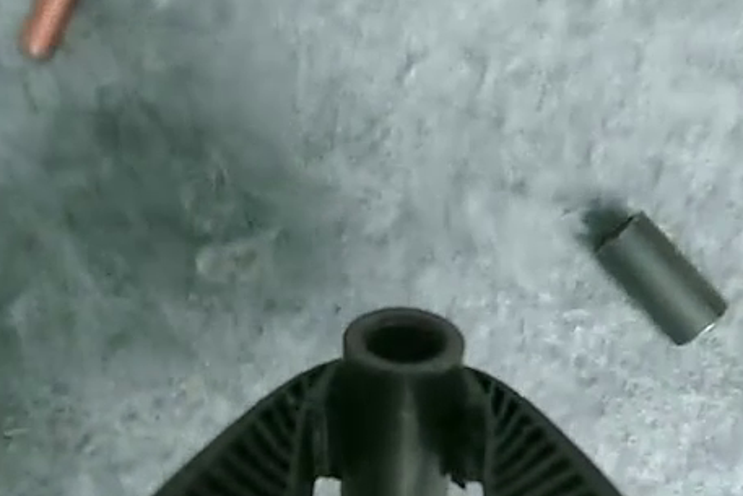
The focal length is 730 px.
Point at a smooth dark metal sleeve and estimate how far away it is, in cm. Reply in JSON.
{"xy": [638, 254], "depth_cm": 19.0}
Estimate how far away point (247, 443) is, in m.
0.100
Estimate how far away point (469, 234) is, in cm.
20.3
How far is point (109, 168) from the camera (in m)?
0.200
